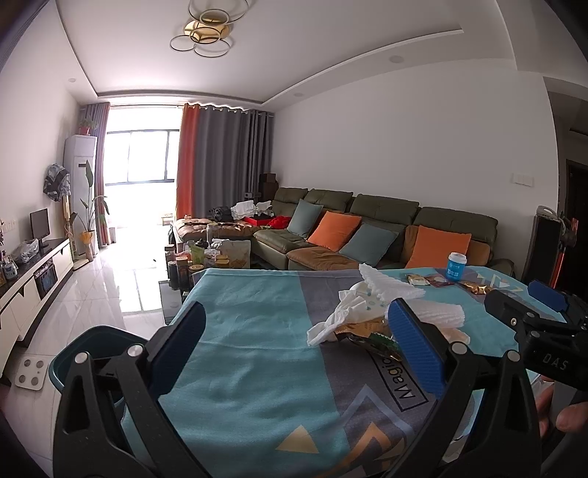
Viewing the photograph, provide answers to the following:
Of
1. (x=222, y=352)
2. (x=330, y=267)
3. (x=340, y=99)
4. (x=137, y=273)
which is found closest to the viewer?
(x=222, y=352)

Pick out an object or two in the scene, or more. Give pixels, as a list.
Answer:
- bin [74,353]

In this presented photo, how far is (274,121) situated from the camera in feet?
12.71

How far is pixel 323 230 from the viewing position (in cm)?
214.1

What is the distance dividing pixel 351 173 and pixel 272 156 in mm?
2023

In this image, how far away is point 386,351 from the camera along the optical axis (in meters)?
0.24

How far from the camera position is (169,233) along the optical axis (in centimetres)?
152.0

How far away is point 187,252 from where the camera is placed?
1.32 m

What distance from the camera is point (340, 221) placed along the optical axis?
81.04 inches

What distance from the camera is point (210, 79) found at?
2.38 metres

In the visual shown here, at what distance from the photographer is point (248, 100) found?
10.775 feet

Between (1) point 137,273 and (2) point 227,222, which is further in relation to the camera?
(2) point 227,222

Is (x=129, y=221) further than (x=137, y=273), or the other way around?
(x=129, y=221)

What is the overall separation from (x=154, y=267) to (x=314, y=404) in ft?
8.90

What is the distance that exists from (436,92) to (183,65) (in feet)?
9.11

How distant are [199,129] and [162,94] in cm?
91.7

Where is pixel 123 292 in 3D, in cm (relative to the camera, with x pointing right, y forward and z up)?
(-163.7, 162.0, -51.9)

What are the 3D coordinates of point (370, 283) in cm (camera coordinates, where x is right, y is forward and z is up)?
(10.2, 30.0, -6.4)
